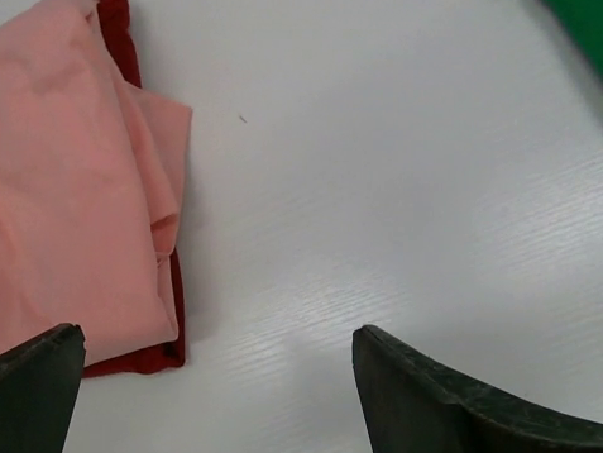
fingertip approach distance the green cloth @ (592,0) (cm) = 20
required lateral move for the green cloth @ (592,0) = right
